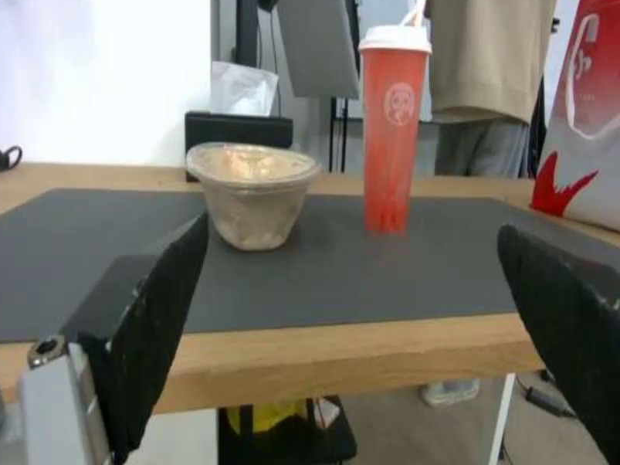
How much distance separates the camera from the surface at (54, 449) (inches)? 2.4 in
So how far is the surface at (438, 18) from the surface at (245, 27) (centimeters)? 73.4 cm
